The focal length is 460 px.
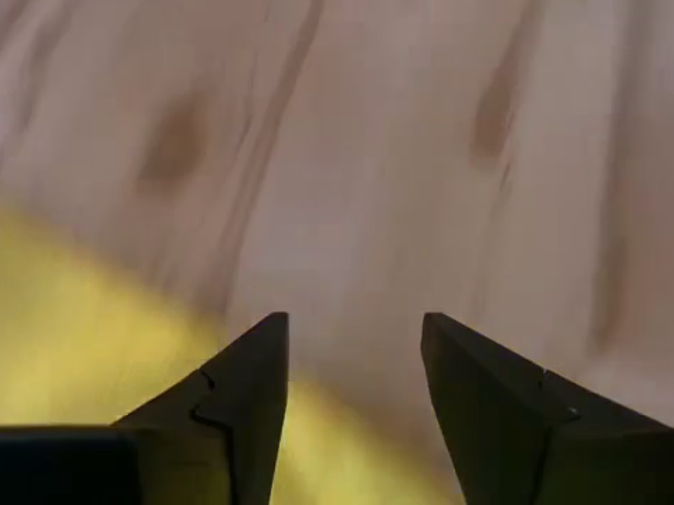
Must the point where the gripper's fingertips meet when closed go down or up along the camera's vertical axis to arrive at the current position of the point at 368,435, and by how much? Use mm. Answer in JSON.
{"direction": "down", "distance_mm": 36}

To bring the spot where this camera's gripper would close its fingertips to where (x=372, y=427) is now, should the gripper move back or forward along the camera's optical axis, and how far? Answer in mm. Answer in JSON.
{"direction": "forward", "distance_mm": 30}

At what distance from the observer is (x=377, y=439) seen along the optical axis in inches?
5.47

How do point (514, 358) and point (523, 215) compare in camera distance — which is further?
point (523, 215)

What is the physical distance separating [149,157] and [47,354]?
0.223 feet

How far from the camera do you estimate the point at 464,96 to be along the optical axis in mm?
181

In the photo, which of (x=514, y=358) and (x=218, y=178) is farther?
(x=218, y=178)

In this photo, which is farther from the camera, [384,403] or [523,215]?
[523,215]

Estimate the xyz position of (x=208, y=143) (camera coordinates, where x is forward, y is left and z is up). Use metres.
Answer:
(0.154, 0.044, 0.037)

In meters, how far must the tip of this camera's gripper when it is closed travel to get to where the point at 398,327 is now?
0.043

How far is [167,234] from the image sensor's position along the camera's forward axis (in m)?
0.143

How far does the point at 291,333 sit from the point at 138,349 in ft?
0.150

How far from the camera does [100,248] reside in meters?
0.138

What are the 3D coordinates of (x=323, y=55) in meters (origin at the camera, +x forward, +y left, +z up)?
(0.173, 0.005, 0.075)

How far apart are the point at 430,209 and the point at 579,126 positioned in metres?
0.079

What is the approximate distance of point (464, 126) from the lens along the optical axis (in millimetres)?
177

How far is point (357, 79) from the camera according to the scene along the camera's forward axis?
0.173 meters

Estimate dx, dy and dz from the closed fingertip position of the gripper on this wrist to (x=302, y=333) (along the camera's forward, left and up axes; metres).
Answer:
(0.034, 0.017, -0.005)

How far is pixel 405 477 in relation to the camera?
0.137m

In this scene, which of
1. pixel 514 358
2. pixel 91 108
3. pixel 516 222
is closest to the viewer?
pixel 514 358

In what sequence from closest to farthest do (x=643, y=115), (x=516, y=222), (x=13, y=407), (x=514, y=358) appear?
(x=514, y=358) → (x=13, y=407) → (x=516, y=222) → (x=643, y=115)

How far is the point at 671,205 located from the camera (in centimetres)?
18.6

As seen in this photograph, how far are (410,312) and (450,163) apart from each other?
5.9 centimetres

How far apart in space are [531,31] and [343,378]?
6.57 inches

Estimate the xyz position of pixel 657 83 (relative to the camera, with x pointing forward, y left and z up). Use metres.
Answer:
(0.204, -0.141, 0.075)

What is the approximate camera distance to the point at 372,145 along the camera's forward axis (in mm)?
167
